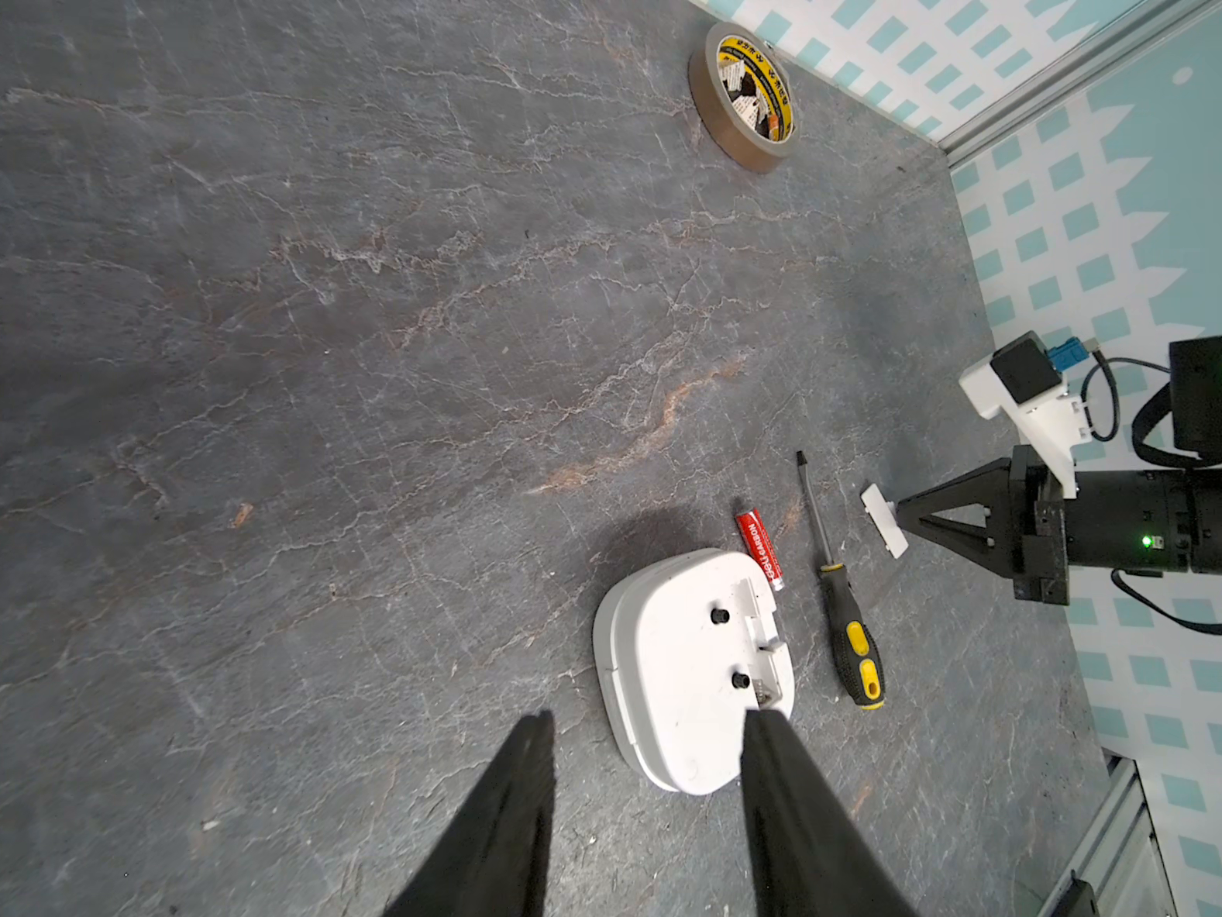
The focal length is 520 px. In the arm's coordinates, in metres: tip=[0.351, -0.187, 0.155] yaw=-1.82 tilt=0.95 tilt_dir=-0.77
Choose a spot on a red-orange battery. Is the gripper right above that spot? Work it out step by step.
Red-orange battery: at (755, 537)
Going straight down, the gripper lands at: (439, 685)
Offset right in the image ≈ 0.170 m
Offset up in the image ≈ 0.068 m
Image right, in the arm's axes = (cos(yaw), sin(yaw)) = (cos(-1.82), sin(-1.82)) = (-0.247, -0.969)
Image up, in the arm's axes = (-sin(yaw), cos(yaw)) = (0.969, -0.247)
Move = offset right × image right + offset up × image up = 0.170 × (-0.247, -0.969) + 0.068 × (0.969, -0.247) = (0.024, -0.182) m
Goal = tip + move = (0.351, -0.187) + (0.024, -0.182) = (0.375, -0.369) m
Distance to move = √(0.024² + (-0.182)²) = 0.184 m
Lined up (within 0.02 m)? 0.184 ≥ 0.02, so no
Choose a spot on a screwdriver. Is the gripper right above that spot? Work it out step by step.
Screwdriver: at (854, 650)
Going straight down, the gripper lands at: (439, 685)
Offset right in the image ≈ 0.245 m
Offset up in the image ≈ 0.008 m
Image right, in the arm's axes = (cos(yaw), sin(yaw)) = (cos(-1.82), sin(-1.82)) = (-0.247, -0.969)
Image up, in the arm's axes = (-sin(yaw), cos(yaw)) = (0.969, -0.247)
Move = offset right × image right + offset up × image up = 0.245 × (-0.247, -0.969) + 0.008 × (0.969, -0.247) = (-0.053, -0.239) m
Goal = tip + move = (0.351, -0.187) + (-0.053, -0.239) = (0.298, -0.426) m
Distance to move = √((-0.053)² + (-0.239)²) = 0.245 m
Lined up (within 0.02 m)? 0.245 ≥ 0.02, so no
